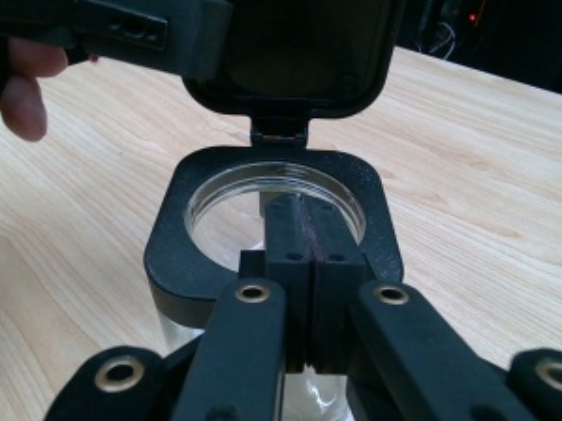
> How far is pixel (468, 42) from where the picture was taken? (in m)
1.679 meters
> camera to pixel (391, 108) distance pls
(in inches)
14.5 inches
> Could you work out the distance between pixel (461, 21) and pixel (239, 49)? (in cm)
185.3 centimeters
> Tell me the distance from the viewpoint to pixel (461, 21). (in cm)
168.6 centimeters
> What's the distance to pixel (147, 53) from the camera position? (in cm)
11.4 centimeters
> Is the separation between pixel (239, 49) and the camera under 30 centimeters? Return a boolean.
True
